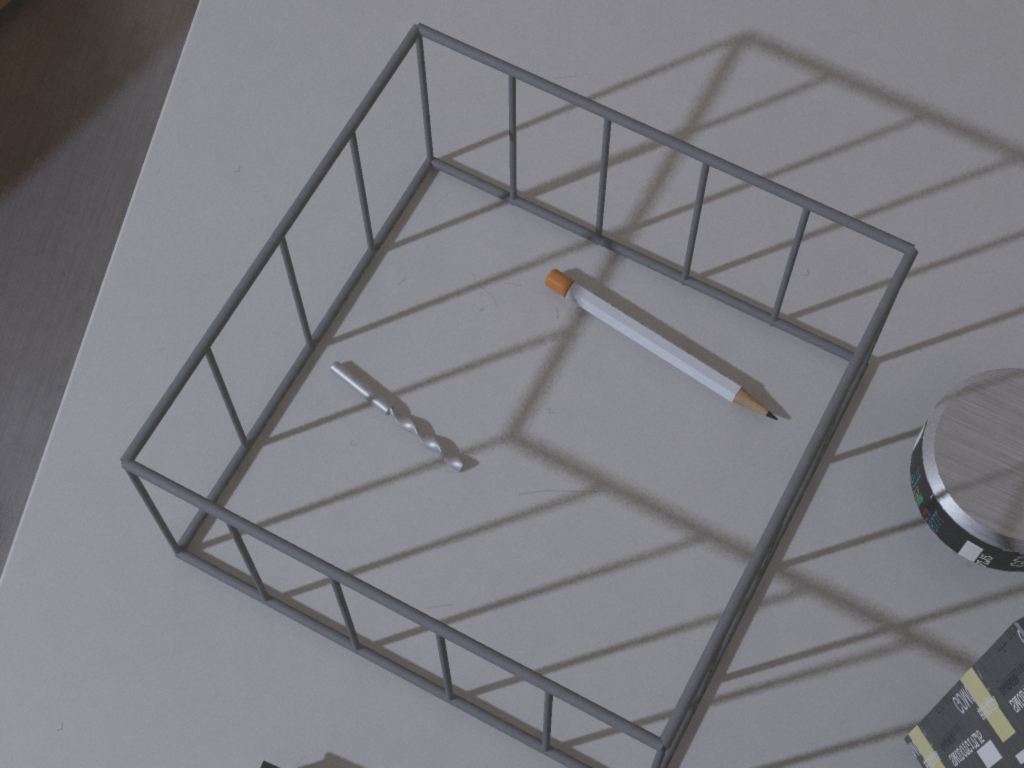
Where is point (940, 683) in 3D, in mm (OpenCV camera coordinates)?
(182, 127, 729)

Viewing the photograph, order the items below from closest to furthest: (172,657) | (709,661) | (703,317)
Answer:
(709,661) < (172,657) < (703,317)

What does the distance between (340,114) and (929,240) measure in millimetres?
291

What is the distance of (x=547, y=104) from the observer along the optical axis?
2.778 feet

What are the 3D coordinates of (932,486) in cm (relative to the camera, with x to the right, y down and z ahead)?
(17.9, 4.4, 73.1)

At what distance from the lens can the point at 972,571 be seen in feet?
2.456

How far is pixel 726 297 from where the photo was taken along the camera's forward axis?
2.615 feet

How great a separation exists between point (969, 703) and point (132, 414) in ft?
1.269

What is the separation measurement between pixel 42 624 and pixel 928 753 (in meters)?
0.377

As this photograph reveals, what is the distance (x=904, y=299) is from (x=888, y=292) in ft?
0.426

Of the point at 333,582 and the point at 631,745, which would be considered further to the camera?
the point at 631,745

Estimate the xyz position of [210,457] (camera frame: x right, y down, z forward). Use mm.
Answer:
(-136, 33, 772)

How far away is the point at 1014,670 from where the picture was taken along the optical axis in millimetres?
575

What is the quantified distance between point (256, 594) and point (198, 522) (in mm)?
43

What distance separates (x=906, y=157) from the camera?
83.3 centimetres

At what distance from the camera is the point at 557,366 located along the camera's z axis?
78.9 cm

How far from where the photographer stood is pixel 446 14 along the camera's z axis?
2.850ft

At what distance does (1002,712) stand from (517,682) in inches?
8.36

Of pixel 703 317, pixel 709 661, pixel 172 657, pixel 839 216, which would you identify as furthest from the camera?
pixel 703 317

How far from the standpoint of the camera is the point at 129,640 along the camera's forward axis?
739 millimetres

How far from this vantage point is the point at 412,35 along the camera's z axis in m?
0.727
